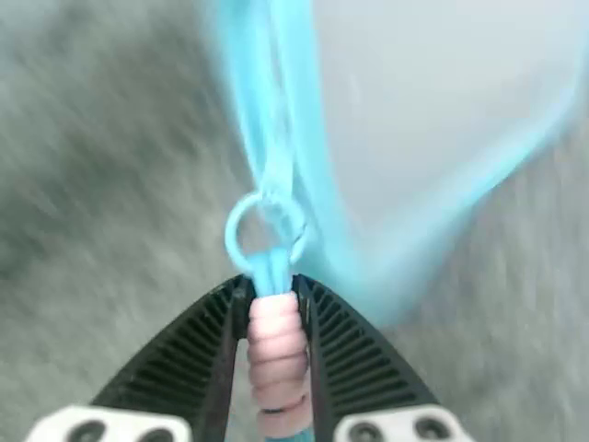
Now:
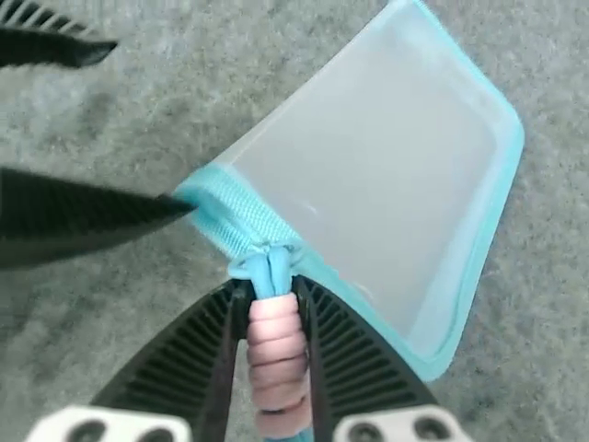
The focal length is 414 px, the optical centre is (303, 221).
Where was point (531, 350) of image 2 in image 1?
[549, 327]
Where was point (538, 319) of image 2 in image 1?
[559, 292]
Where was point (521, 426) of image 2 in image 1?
[534, 411]
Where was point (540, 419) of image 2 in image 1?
[555, 404]
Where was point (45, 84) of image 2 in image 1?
out of view
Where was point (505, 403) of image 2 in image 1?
[519, 385]
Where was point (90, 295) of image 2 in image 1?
[39, 238]
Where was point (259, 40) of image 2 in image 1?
out of view
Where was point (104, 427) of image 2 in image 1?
on the gripper
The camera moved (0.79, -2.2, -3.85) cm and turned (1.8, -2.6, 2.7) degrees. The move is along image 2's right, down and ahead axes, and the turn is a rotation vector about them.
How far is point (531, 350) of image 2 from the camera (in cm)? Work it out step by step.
Match in image 1: (549, 327)
Lens distortion: small
Without the rotation = (549, 327) rotated by (-1.8, 2.6, -2.7) degrees = (583, 332)
Parallax in x = 583 - 531 = 52 px
Pixels from centre = 583 - 303 = 280 px
Depth = (focal length × move right - pixels from centre × move ahead) / parallax = (414 × 0.79 - 280 × (-3.85)) / 52 = (327.06 - (-1078)) / 52 = 1405.06 / 52 = 27.0 cm
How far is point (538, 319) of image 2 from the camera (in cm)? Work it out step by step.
Match in image 1: (559, 292)
Lens distortion: small
Without the rotation = (559, 292) rotated by (-1.8, 2.6, -2.7) degrees = (591, 295)
Parallax in x = 591 - 538 = 53 px
Pixels from centre = 591 - 303 = 288 px
Depth = (focal length × move right - pixels from centre × move ahead) / parallax = (414 × 0.79 - 288 × (-3.85)) / 53 = (327.06 - (-1108.8)) / 53 = 1435.86 / 53 = 27.1 cm
